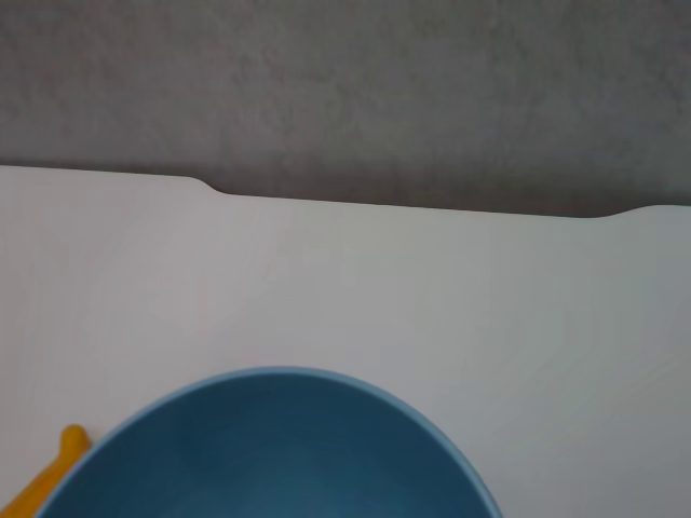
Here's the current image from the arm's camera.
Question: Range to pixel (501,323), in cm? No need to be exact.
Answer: Roughly 42 cm from the viewpoint.

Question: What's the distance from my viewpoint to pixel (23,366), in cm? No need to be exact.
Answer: 44 cm, roughly.

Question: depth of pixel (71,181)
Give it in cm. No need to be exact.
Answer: It's 66 cm away.

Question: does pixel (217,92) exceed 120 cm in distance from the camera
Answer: Nope.

